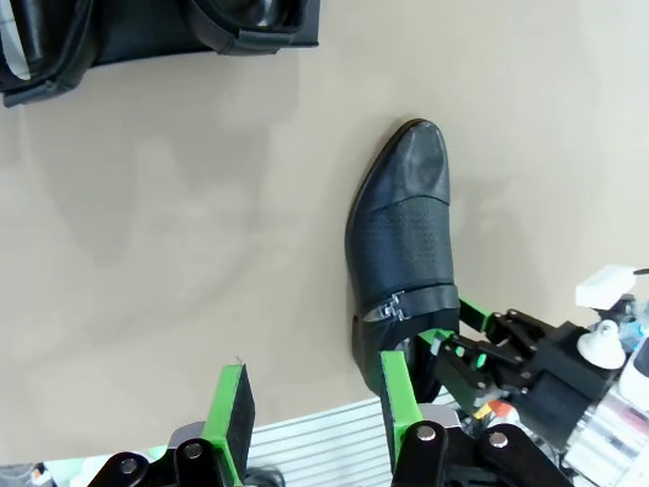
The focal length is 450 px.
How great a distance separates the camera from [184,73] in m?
0.317

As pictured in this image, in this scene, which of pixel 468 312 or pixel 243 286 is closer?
pixel 243 286

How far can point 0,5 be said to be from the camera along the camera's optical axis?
169mm

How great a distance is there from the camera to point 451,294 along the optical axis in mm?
386

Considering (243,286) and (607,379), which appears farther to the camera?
(243,286)

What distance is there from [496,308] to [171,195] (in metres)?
0.411

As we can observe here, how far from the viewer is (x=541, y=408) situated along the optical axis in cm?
29.9

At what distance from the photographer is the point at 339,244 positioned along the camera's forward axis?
0.423 meters

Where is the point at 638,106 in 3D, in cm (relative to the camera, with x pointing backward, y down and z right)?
(-50.2, -19.6, 44.4)

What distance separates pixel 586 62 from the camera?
44.2 cm

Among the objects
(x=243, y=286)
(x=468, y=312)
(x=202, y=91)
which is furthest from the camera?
(x=468, y=312)

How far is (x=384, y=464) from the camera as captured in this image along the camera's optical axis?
2.696 ft

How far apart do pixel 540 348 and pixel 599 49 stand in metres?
0.385

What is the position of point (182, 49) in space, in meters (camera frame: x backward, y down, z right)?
(-0.257, -0.124, -0.089)

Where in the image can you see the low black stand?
[142, 0]

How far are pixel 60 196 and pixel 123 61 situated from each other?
0.135 m

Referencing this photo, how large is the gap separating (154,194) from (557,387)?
35.2cm

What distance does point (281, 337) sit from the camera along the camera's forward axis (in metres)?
0.442
